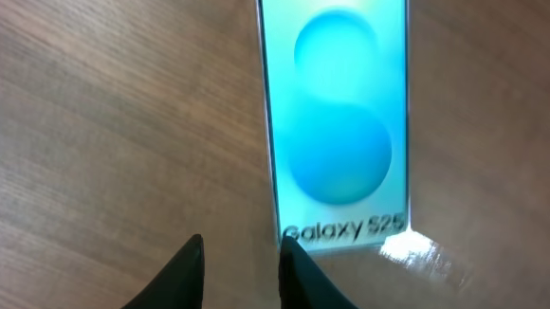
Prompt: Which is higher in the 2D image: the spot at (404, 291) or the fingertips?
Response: In the 2D image, the fingertips appear higher than the spot at (404, 291).

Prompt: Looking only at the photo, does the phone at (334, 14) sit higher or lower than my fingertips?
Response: The phone at (334, 14) is higher in the photo.

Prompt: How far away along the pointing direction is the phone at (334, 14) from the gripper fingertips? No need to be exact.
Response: 8 centimetres more.

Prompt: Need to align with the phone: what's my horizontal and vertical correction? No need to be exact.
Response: Correction is 4 centimetres right and 6 centimetres up.

